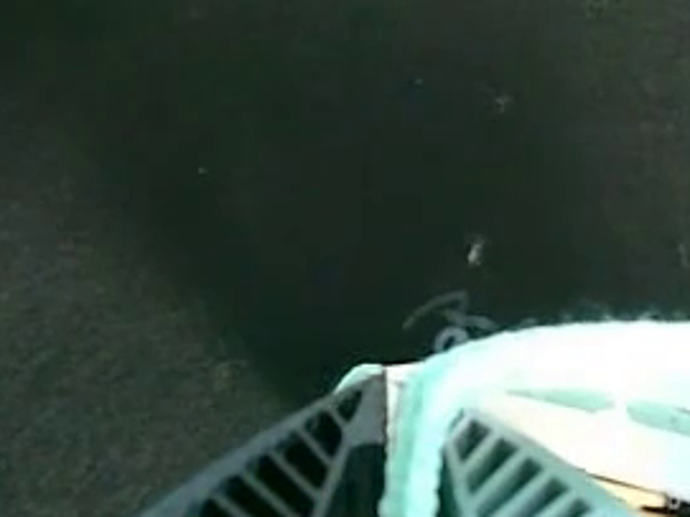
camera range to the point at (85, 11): 24.1 cm
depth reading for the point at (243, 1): 24.7 cm
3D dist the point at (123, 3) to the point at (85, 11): 0.8 cm
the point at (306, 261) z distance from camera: 24.6 cm
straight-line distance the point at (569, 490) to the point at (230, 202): 14.7 cm
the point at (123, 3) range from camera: 24.3 cm
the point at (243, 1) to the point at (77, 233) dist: 5.9 cm
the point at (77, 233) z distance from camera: 24.0 cm
